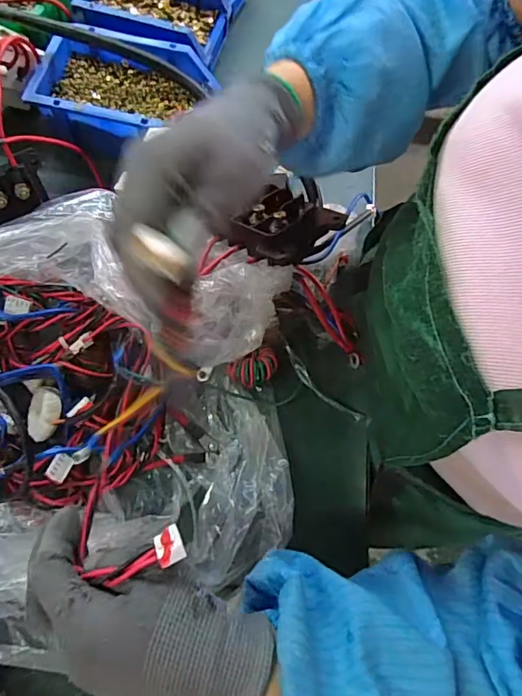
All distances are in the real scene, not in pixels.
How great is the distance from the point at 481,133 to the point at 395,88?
7.6cm

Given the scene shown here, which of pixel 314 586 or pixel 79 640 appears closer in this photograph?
pixel 79 640

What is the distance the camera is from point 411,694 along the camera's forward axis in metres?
0.265

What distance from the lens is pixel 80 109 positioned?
426 mm

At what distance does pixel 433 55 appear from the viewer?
289 millimetres

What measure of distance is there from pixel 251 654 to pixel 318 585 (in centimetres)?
5.9

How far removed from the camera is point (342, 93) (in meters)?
0.280

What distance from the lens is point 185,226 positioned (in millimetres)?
244

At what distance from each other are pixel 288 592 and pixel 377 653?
4.9 cm

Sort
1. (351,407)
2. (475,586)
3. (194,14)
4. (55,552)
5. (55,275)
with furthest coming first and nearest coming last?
(194,14) → (351,407) → (55,275) → (475,586) → (55,552)

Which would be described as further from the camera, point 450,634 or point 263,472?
point 263,472

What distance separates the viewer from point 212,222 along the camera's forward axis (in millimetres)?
242

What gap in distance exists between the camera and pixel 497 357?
0.212 m

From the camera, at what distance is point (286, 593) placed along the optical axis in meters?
0.273

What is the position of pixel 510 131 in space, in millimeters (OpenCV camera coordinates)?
(111, -100, 224)

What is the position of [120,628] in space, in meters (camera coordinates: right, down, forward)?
(-0.073, 0.139, 0.254)

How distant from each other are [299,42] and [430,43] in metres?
0.079

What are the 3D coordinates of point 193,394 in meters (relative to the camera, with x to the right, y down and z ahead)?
(-0.064, 0.039, 0.439)

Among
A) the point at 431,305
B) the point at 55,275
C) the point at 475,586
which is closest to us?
the point at 431,305

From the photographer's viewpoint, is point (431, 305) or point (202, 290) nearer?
point (431, 305)

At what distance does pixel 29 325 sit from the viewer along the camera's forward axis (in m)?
0.378

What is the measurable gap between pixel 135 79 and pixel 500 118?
15.70 inches

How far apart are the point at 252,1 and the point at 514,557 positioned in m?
0.654
